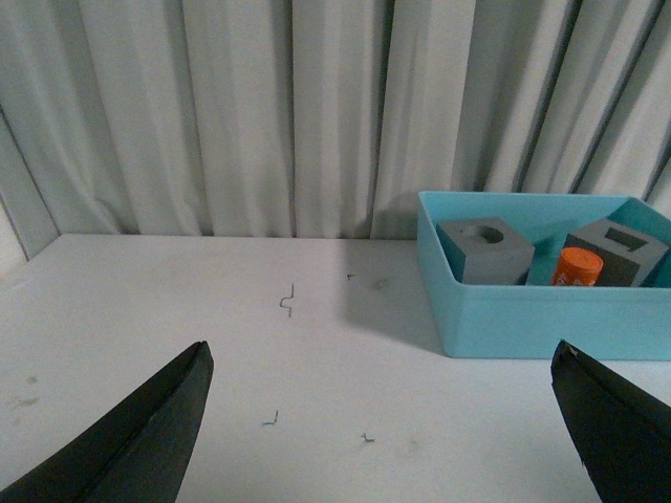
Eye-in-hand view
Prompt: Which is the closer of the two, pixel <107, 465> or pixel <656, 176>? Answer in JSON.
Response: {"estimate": "pixel <107, 465>"}

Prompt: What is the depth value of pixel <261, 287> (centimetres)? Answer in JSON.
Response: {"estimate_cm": 57.0}

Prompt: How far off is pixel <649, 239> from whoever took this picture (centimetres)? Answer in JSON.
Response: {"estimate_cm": 53.1}

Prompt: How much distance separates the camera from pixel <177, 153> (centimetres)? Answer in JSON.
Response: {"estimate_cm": 60.1}

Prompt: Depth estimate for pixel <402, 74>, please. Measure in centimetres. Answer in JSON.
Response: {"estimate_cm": 52.6}

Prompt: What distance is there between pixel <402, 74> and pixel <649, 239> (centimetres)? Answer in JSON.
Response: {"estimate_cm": 38.0}

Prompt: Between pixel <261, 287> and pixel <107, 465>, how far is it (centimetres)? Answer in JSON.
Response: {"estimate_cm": 51.1}

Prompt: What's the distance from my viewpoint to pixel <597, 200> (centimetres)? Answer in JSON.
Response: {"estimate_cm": 60.1}

